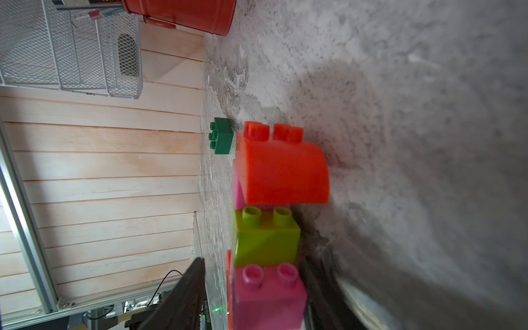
* **offset from gripper axis to the lime green brick at (x=264, y=237):** 0.2 inches right / 1.0 inches up
